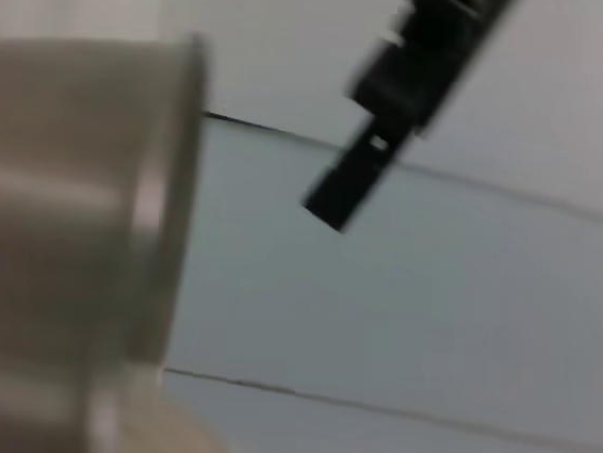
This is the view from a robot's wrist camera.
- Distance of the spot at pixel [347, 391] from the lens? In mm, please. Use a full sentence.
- The camera sees the spot at pixel [347, 391] at a depth of 599 millimeters.
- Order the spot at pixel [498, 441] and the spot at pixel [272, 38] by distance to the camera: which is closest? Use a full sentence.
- In the depth comparison of the spot at pixel [498, 441] and the spot at pixel [272, 38], the closer one is the spot at pixel [498, 441].
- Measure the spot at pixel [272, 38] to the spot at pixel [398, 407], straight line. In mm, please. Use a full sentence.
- Between the spot at pixel [272, 38] and the spot at pixel [398, 407], the distance is 452 millimeters.
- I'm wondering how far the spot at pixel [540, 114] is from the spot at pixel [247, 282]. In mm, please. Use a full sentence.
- In the real scene, the spot at pixel [247, 282] and the spot at pixel [540, 114] are separated by 450 millimeters, point to point.
